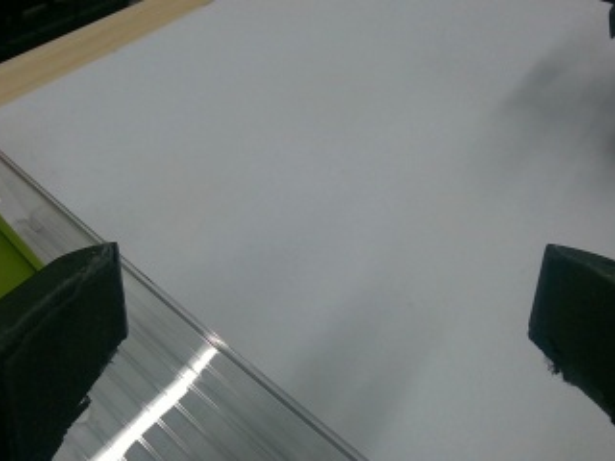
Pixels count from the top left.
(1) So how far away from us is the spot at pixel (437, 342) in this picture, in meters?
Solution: ~0.217m
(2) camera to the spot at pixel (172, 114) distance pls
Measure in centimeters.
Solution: ~31.4cm
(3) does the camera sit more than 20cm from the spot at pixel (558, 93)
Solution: yes
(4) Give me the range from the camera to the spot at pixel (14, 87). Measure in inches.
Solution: ~14.2in
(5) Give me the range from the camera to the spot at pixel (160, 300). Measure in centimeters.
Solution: ~22.1cm
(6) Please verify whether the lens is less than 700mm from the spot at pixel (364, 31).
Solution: yes
